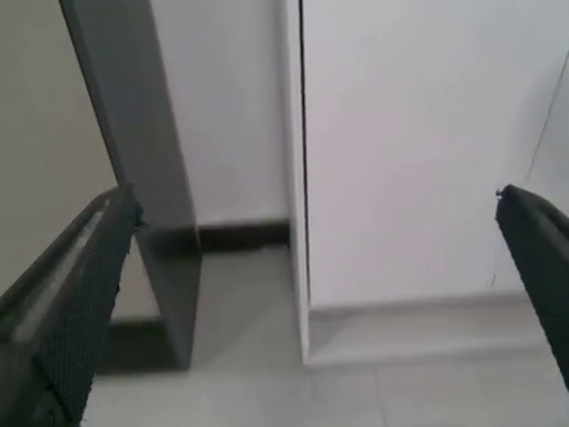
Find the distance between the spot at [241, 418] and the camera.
Depth: 63 cm.
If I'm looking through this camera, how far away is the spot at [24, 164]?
It's about 45 cm away.
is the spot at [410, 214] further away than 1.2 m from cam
no
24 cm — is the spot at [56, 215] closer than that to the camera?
no
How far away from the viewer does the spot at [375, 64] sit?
I'd estimate 40 cm.
